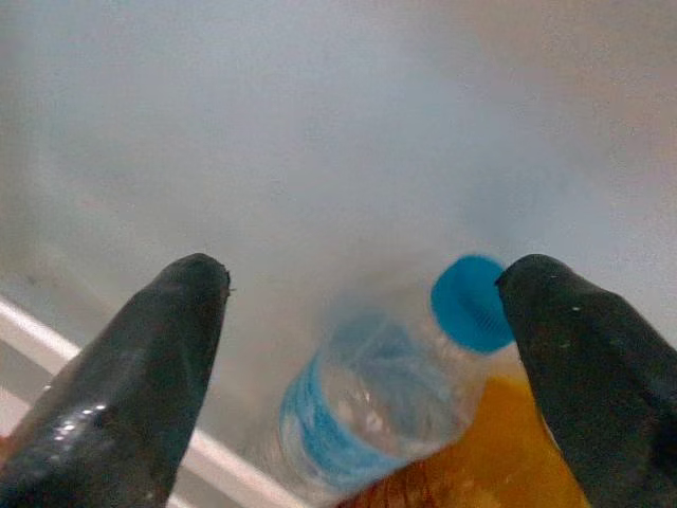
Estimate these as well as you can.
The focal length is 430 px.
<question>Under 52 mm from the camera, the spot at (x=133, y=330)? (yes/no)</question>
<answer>no</answer>
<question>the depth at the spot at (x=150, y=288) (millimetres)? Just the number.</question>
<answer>77</answer>
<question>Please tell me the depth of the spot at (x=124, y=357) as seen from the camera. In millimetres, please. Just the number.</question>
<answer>61</answer>
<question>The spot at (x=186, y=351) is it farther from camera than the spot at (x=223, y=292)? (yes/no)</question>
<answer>no</answer>
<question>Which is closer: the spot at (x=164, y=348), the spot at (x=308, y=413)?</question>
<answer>spot at (x=164, y=348)</answer>
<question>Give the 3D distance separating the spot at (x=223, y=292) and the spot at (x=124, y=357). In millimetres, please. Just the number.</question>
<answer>35</answer>
